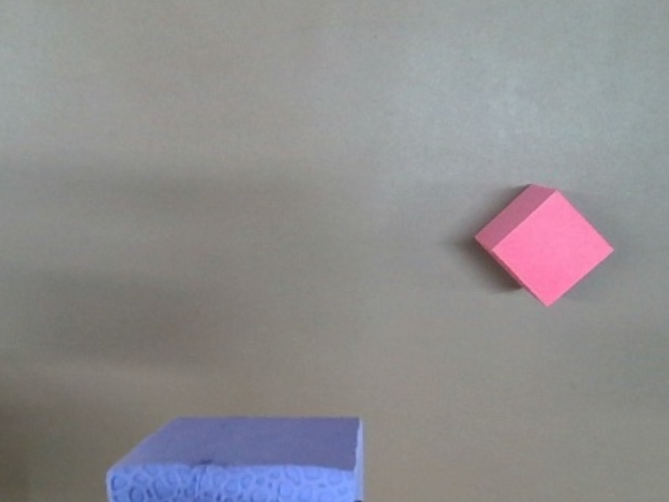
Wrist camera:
Give me the range from the camera to the spot at 26,407.
Options: 20.8 in | 11.4 in | 6.2 in | 38.3 in

20.8 in

How much distance separates the camera from the spot at 200,255?
Options: 20.0 in | 33.3 in

20.0 in

In this picture, how far from the camera is the spot at 182,384?
Options: 68.3 in | 20.7 in | 124.2 in | 37.6 in

20.7 in

Find the depth of the spot at 536,157.
Options: 19.5 in | 9.2 in

19.5 in

Judging from the image, how far is the spot at 536,157 from the spot at 548,472?
Options: 5.7 in | 10.5 in | 19.2 in

10.5 in

Please tell me the depth of the spot at 568,467 as seen from the camera.
Options: 14.8 in | 21.1 in

21.1 in

The spot at 548,472 is less than 9 in from camera, true?
Options: No | Yes

No

